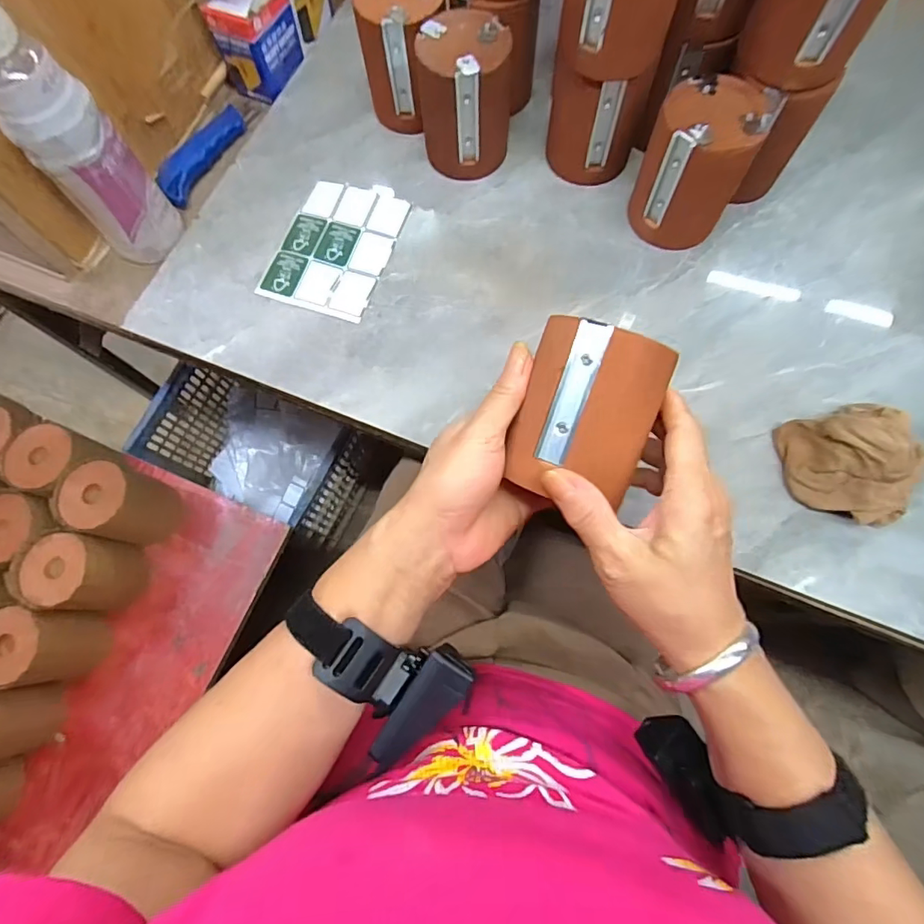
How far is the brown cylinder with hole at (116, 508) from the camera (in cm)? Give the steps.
Endpoints: (55, 487), (184, 516)
Physical size ≈ 16.0 cm
Size in the image = √((184 − 55)² + (516 − 487)²) = 132 px
Focal length ≈ 520 px
Distance from the camera = focal length × physical size ÷ size in the image = 520 × 16.0 ÷ 132 = 63.0 cm
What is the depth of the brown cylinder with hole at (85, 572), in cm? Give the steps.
Endpoints: (6, 572), (149, 577)
Physical size ≈ 16.6 cm
Size in the image = √((149 − 6)² + (577 − 572)²) = 143 px
Distance from the camera = focal length × physical size ÷ size in the image = 520 × 16.6 ÷ 143 = 60.4 cm
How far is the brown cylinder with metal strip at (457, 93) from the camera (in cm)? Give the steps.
Endpoints: (462, 8), (462, 180)
Physical size ≈ 15.3 cm
Size in the image = 180 − 8 = 172 px
Distance from the camera = focal length × physical size ÷ size in the image = 520 × 15.3 ÷ 172 = 46.3 cm
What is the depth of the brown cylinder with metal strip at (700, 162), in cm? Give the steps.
Endpoints: (734, 76), (649, 244)
Physical size ≈ 15.6 cm
Size in the image = √((734 − 649)² + (244 − 76)²) = 188 px
Distance from the camera = focal length × physical size ÷ size in the image = 520 × 15.6 ÷ 188 = 43.1 cm
